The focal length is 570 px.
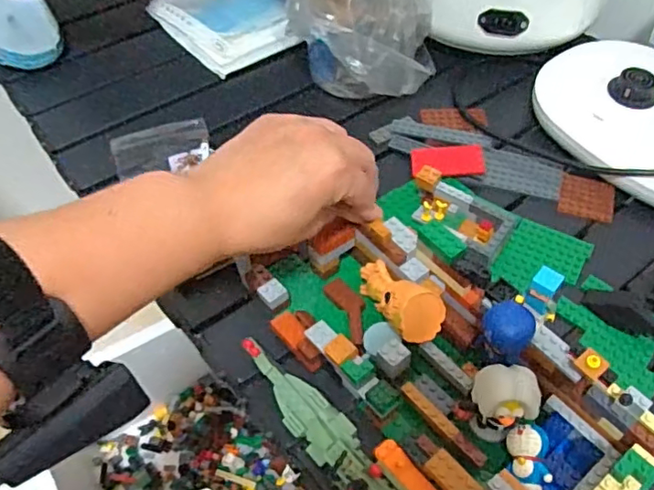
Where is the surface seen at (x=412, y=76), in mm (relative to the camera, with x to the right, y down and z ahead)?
(87, -158, 565)

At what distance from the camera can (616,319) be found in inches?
16.04

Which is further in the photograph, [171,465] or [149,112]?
[171,465]

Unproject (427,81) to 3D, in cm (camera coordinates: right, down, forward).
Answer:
(10.7, -16.3, 59.9)

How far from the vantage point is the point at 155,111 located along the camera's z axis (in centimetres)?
59.1

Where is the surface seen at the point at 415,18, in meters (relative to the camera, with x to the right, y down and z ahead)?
(0.084, -0.200, 0.537)

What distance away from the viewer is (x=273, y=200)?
32.5 cm

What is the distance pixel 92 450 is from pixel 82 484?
48mm

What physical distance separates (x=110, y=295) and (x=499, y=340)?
0.686 feet

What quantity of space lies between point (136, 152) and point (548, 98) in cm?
38.2

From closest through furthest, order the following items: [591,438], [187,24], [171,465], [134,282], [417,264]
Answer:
1. [134,282]
2. [591,438]
3. [417,264]
4. [187,24]
5. [171,465]

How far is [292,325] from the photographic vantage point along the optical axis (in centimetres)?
41.0

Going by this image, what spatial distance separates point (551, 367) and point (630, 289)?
0.471ft

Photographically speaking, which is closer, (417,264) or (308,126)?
(308,126)

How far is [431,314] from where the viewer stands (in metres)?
0.381

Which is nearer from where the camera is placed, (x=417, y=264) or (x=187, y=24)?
(x=417, y=264)

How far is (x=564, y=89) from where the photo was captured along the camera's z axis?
0.550m

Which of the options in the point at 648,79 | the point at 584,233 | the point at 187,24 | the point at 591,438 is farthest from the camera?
the point at 187,24

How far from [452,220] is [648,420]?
0.744 feet

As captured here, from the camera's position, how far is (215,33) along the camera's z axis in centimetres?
63.7

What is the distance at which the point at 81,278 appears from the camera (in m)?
0.266

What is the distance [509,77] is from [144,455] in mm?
700

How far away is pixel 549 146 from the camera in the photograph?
531 millimetres
